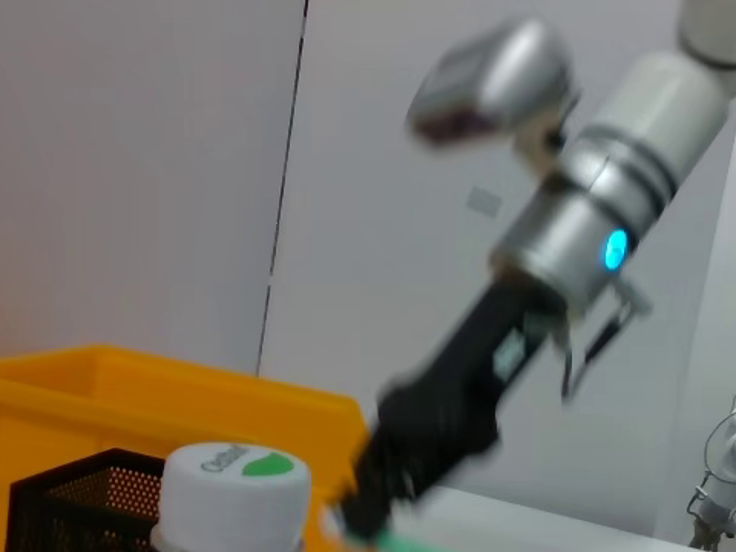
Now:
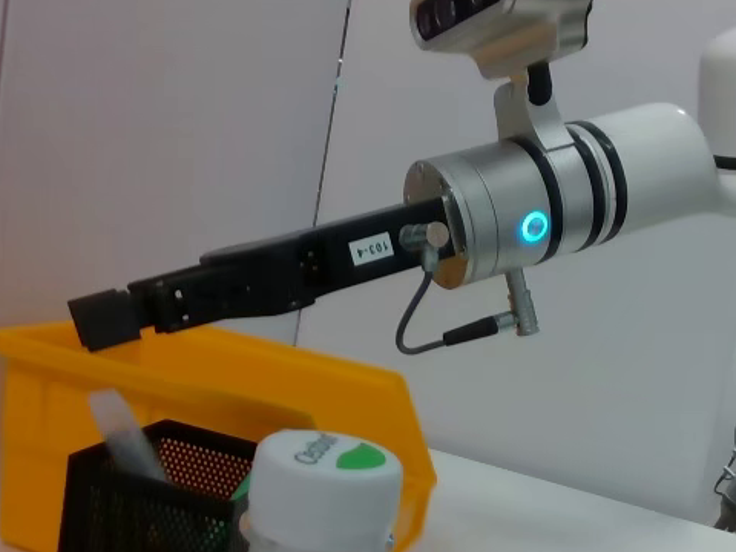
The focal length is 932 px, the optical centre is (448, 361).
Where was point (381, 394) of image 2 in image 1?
[334, 419]
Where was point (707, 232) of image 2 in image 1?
[658, 252]
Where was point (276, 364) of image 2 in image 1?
[230, 392]
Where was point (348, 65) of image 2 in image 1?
[303, 98]
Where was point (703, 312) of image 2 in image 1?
[656, 330]
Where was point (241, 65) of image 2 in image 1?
[193, 99]
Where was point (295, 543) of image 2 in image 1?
[203, 551]
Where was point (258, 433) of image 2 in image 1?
hidden
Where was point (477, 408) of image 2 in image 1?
hidden
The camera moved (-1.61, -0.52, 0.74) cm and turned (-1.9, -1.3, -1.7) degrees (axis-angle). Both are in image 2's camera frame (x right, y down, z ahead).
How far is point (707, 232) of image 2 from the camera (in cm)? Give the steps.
Match in image 1: (658, 252)
Lens distortion: small
Without the rotation = (658, 252) rotated by (1.9, 1.3, 1.7) degrees = (685, 227)
Parallax in x = 685 − 707 = -22 px
Pixels from centre = 685 − 448 = 237 px
Depth = (focal length × move right − pixels from centre × move ahead) ÷ parallax = (932 × (-1.61) − 237 × 0.74) ÷ (-22) = (-1500.52 − 175.38) ÷ (-22) = -1675.9 ÷ (-22) = 76.2 cm
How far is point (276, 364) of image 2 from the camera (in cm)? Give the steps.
Match in image 1: (230, 392)
Lens distortion: small
Without the rotation = (230, 392) rotated by (1.9, 1.3, 1.7) degrees = (252, 355)
Parallax in x = 252 − 276 = -24 px
Pixels from centre = 252 − 448 = -196 px
Depth = (focal length × move right − pixels from centre × move ahead) ÷ parallax = (932 × (-1.61) − (-196) × 0.74) ÷ (-24) = (-1500.52 − (-145.04)) ÷ (-24) = -1355.48 ÷ (-24) = 56.5 cm
